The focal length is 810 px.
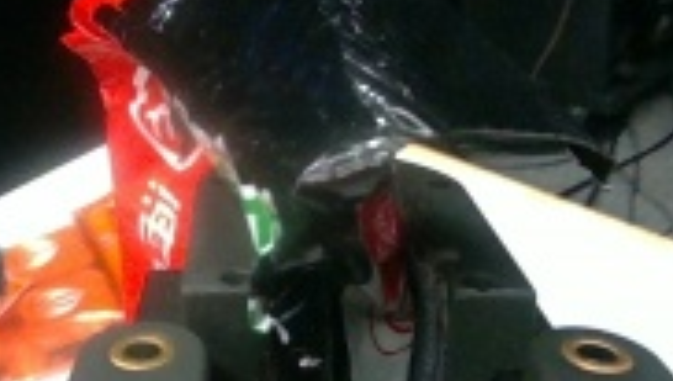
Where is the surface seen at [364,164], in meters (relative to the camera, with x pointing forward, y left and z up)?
(0.074, -0.002, 0.002)

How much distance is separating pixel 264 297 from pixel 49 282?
0.484m

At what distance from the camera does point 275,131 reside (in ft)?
0.260

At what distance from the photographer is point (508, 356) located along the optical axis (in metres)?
0.079

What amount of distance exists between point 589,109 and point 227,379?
1806mm

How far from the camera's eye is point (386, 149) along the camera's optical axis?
7.4 centimetres

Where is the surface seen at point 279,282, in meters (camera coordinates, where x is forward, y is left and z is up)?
(0.080, 0.006, -0.009)

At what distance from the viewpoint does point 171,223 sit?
0.134 metres

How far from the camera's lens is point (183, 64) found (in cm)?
8.9

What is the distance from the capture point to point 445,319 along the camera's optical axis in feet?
0.257

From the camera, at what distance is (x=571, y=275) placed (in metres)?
0.515

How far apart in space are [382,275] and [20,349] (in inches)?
17.48

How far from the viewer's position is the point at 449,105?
0.257ft

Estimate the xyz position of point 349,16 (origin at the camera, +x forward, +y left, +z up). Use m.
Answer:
(0.086, -0.001, 0.018)

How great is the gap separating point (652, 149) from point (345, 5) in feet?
6.040

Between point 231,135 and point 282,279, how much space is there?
0.051 ft

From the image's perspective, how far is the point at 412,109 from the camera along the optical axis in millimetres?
77
